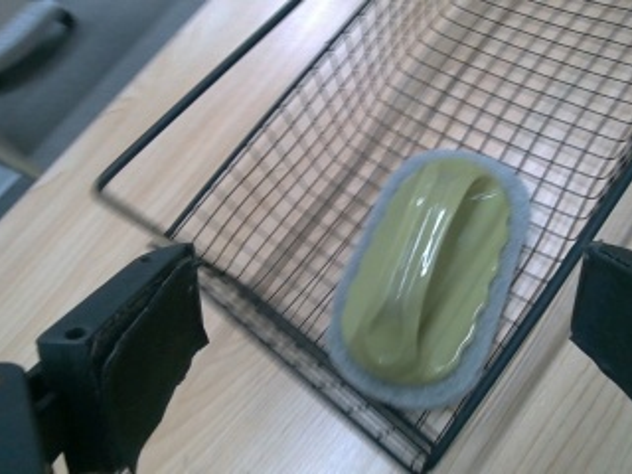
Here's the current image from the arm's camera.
**Question:** Estimate the camera's range to the scrubber seen at x=429, y=273.
**Answer:** ~192 millimeters

**Question:** How distant is the scrubber seen at x=429, y=273 from point x=180, y=427?
**Answer:** ~166 millimeters

**Question:** What is the depth value of point x=180, y=427?
**Answer:** ~245 millimeters

**Question:** Please tell me the depth of point x=459, y=259 as seen from the camera.
**Answer:** ~198 millimeters

